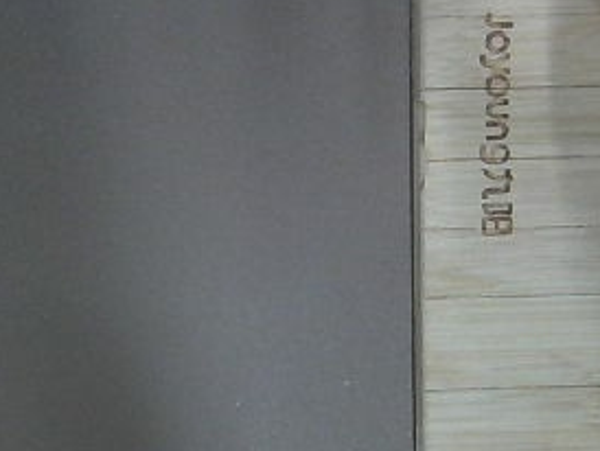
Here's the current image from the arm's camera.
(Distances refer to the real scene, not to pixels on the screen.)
1. What's the distance between point (452, 379) and point (500, 191)?
around 63 mm
2. How distant is point (189, 90) from point (373, 347)?
around 107 mm
3. Distance of point (189, 90) from the lens?
around 335 mm
4. How far is point (226, 388) from where the picture was taken?
around 346 mm
5. Does point (500, 191) lie beyond 500 mm of the camera? Answer yes or no.
no
6. What distance separates point (325, 25) from the camera?
around 336 mm
